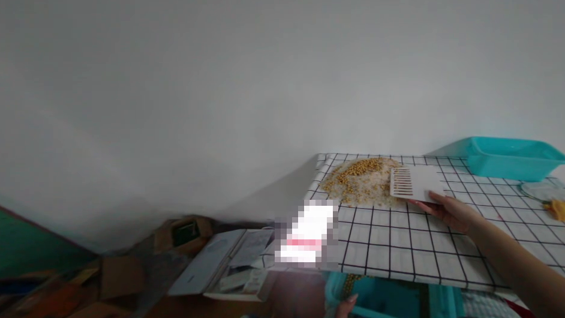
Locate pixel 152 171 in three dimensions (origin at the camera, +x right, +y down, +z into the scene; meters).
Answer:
(-0.625, 0.086, 1.297)

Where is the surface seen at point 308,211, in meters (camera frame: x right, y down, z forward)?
(0.054, 0.145, 0.405)

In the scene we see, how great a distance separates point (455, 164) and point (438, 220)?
0.291m

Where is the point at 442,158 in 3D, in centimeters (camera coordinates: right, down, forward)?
(49.6, 0.1, 48.2)

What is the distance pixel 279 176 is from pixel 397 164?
0.507 metres

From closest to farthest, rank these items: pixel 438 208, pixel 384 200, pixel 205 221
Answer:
pixel 438 208 → pixel 384 200 → pixel 205 221

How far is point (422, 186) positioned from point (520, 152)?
0.358 meters

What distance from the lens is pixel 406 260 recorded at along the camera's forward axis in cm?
26.9

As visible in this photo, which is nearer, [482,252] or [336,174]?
[482,252]

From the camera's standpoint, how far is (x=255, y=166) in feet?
2.965

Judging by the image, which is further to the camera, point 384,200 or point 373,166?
point 373,166

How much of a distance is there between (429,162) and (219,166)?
0.885 m

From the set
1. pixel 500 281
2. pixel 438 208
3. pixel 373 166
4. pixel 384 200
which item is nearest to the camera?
pixel 500 281

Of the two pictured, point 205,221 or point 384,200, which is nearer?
point 384,200

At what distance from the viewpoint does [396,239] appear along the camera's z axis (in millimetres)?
307

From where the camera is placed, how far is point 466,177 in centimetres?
38.4

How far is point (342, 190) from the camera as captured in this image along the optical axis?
457mm

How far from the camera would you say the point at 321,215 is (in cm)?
40.5

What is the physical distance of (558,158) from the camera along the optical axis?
262 mm

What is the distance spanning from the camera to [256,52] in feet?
2.302

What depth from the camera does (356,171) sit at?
19.41 inches

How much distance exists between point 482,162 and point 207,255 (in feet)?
4.445

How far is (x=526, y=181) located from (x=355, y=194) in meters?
0.463
